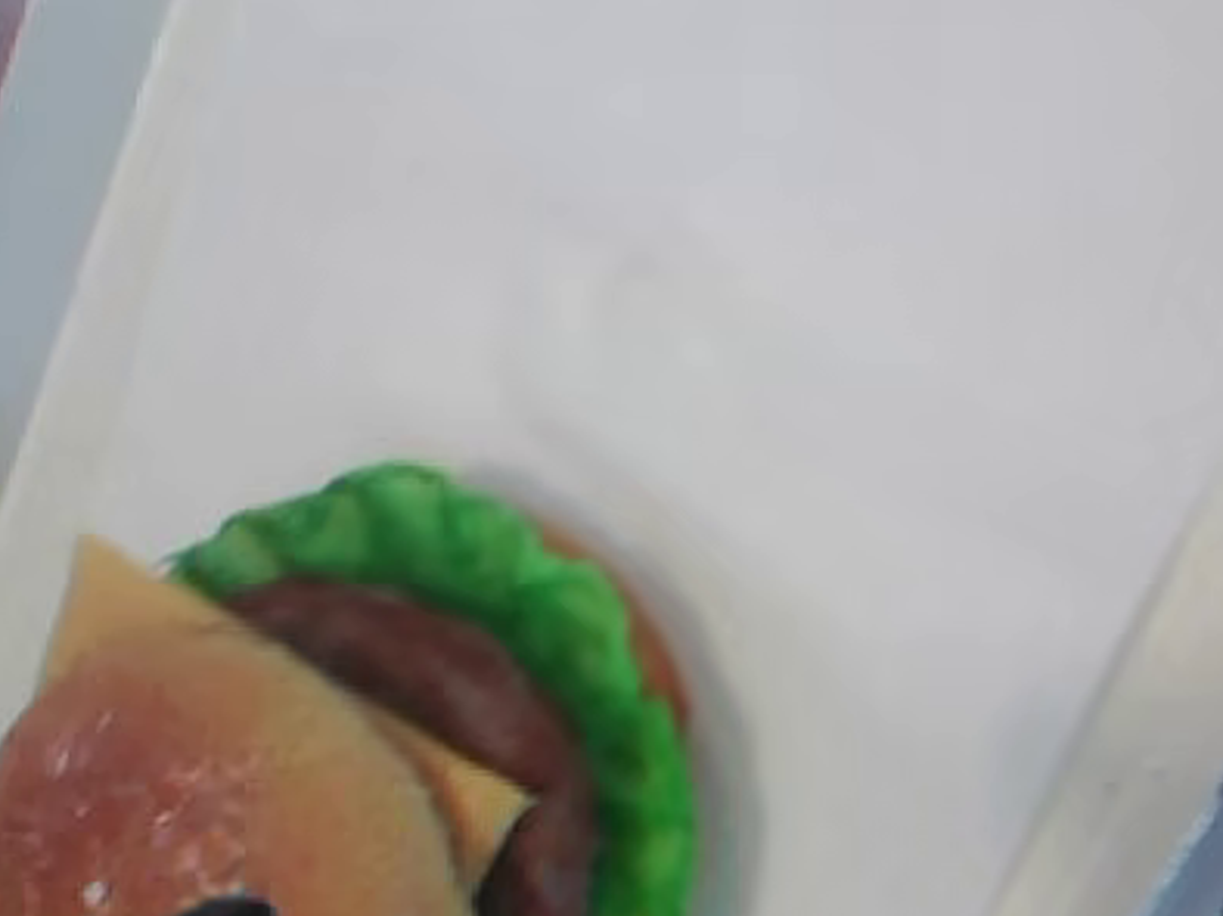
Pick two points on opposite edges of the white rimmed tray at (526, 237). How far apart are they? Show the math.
Real size ~ 23.5 cm
Edge pixels: (117, 188), (1163, 857)
Apparent size = sqrt((1163 - 117)**2 + (857 - 188)**2) = 1242 px
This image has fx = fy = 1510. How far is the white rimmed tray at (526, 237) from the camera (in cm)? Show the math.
Depth = focal length * real size / apparent size = 1510 * 23.5 / 1242 = 28.6 cm
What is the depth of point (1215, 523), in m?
0.240
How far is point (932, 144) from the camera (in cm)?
24.5
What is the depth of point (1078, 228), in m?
0.240
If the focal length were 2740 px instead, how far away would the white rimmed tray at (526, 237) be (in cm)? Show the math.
Depth = focal length * real size / apparent size = 2740 * 23.5 / 1242 = 51.8 cm
